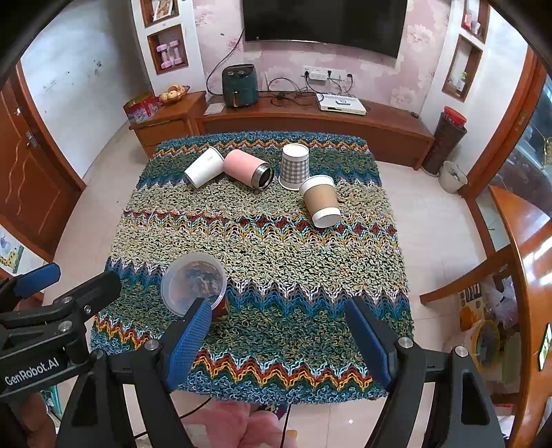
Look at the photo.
Q: Is the separation between the spot at pixel (235, 240) and the camera under 77 cm? Reply YES or NO.
A: YES
Q: I need the actual distance from the spot at pixel (274, 177) to the spot at pixel (430, 256), not the on-screen one. Answer in cm.
A: 117.0 cm
Q: whether the spot at pixel (163, 122) is farther from the viewer than the spot at pixel (261, 365)
Reply YES or NO.
A: YES
Q: In this picture, how far from the camera is the spot at pixel (430, 256)? Answer in cm.
A: 109.4 cm
Q: Of the two, the spot at pixel (406, 346) and the spot at pixel (332, 245), which is closest to the camera?
A: The spot at pixel (406, 346)
